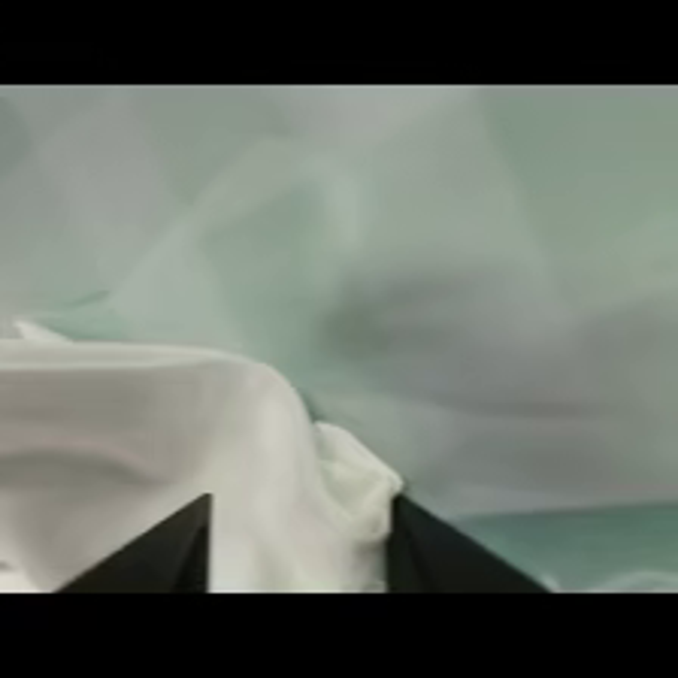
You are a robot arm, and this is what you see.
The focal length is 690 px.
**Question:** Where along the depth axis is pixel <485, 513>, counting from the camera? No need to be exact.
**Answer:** Maybe 17 cm.

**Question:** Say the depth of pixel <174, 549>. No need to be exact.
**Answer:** Depth: 15 cm.

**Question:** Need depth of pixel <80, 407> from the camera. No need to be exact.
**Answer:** Around 21 cm.

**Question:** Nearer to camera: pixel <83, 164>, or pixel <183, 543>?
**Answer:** The closer one is pixel <183, 543>.

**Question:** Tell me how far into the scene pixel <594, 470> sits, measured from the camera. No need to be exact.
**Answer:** About 15 cm.

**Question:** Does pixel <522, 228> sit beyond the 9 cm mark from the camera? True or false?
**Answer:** True.

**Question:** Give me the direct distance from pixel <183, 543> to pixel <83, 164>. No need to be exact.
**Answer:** Best guess: 11 cm.

